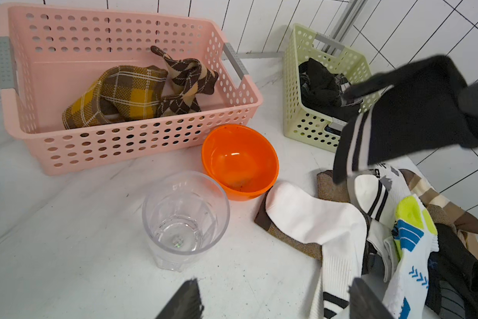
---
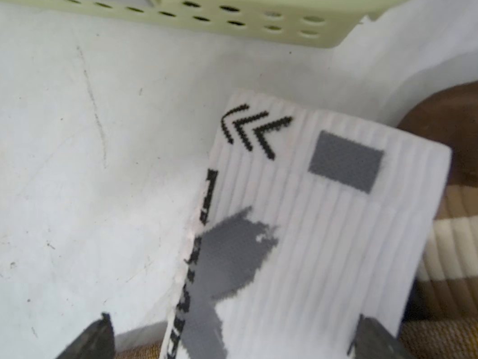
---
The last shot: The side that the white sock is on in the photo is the right.
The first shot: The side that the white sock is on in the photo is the right.
